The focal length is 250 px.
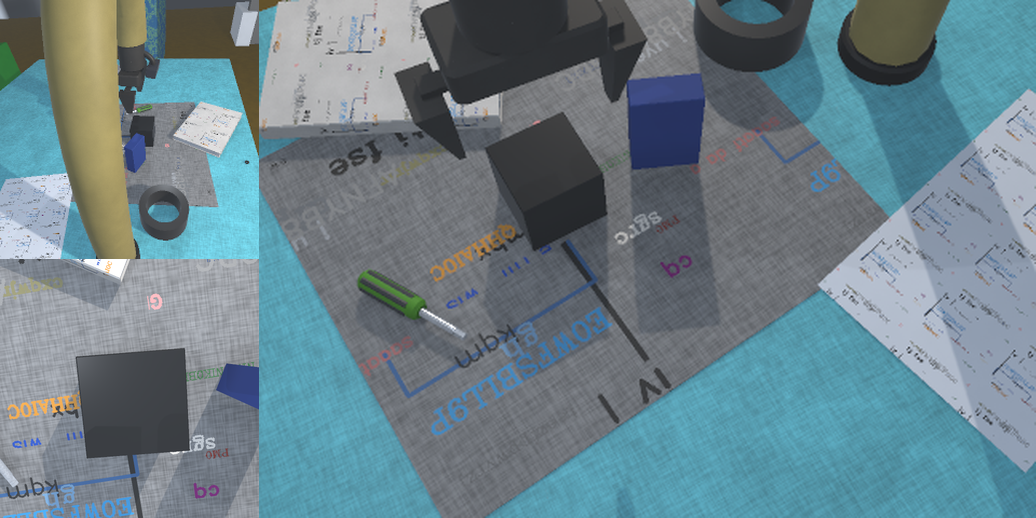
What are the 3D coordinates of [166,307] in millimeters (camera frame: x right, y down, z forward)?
(33, -72, 226)

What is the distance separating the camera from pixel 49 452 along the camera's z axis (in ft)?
0.81

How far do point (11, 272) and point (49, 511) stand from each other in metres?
0.23

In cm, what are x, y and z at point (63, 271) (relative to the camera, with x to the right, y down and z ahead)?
(-5.8, -10.2, 22.3)

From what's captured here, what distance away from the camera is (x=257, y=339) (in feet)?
0.75

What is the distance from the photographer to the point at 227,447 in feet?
0.80

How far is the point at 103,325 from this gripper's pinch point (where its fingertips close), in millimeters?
165

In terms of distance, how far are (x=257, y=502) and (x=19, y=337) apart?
0.28 meters

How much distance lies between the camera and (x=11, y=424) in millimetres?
243

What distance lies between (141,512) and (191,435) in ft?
0.31

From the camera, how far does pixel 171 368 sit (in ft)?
0.54

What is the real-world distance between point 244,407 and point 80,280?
190 mm

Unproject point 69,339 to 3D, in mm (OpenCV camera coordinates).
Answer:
(-55, -45, 231)

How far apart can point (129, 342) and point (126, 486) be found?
14.0cm

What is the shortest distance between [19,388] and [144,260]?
0.16 meters

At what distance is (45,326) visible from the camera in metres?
0.23

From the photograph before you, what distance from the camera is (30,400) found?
0.785 feet

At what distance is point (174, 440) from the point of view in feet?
0.56

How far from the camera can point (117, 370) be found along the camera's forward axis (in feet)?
0.54
